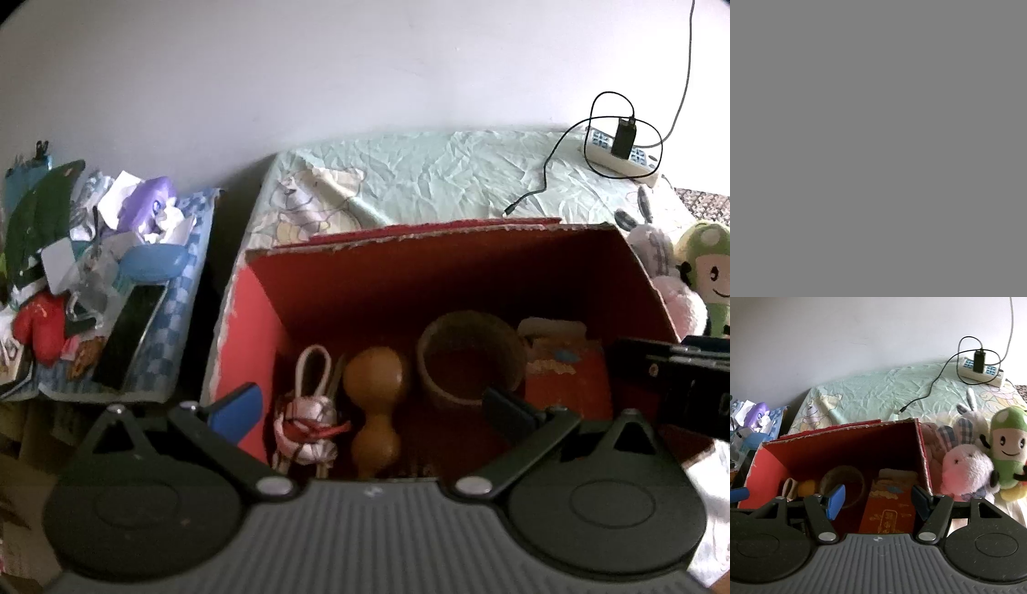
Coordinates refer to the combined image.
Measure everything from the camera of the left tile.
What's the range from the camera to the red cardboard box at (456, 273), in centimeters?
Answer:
25.8 centimeters
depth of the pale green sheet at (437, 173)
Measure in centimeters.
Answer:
50.3 centimeters
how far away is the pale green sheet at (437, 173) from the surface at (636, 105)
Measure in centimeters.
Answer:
55.0 centimeters
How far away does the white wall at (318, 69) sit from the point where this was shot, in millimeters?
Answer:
485 millimeters
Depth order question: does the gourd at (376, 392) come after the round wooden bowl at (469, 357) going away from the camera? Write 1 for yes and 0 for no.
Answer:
0
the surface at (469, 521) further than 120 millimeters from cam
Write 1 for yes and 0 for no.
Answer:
0
